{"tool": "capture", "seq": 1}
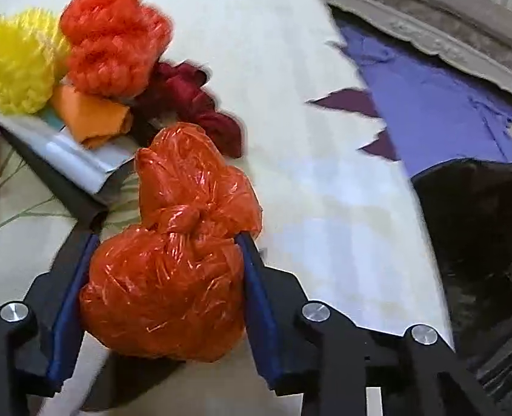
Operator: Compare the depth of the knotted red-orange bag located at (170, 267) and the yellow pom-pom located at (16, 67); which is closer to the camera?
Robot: the knotted red-orange bag
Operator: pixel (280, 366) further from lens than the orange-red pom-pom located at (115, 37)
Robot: nope
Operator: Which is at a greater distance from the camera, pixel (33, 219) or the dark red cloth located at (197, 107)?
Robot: the dark red cloth located at (197, 107)
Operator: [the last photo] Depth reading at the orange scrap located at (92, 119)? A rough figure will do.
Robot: 0.16 m
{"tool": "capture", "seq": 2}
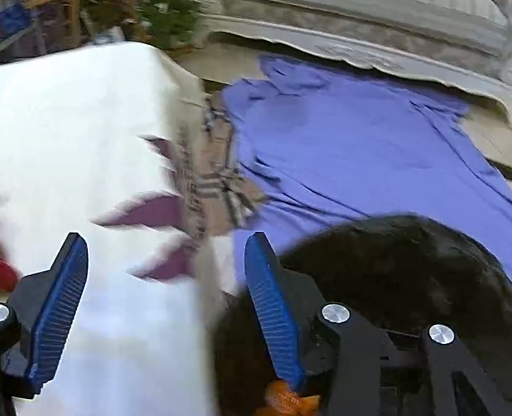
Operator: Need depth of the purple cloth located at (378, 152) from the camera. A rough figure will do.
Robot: 1.21 m
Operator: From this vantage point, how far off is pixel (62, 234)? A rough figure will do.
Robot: 0.20 m
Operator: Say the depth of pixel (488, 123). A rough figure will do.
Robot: 1.38 m
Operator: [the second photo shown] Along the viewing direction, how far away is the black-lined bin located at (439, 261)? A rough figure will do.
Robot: 0.30 m
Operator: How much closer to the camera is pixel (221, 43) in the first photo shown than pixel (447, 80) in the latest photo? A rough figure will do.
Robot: 1.12 m
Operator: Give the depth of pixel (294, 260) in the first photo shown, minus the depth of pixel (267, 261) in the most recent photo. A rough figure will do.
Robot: 0.05 m
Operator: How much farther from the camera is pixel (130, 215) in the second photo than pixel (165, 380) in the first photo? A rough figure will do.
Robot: 0.09 m
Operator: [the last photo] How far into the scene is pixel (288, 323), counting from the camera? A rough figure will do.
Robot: 0.09 m
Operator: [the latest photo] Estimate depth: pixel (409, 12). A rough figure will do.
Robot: 1.23 m
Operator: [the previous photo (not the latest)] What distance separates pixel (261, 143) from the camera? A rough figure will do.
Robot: 0.19 m
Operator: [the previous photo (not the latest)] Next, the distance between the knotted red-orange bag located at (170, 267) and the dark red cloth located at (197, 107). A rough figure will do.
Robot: 0.10 m
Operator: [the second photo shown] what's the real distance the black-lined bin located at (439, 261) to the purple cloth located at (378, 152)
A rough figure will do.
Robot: 0.98 m
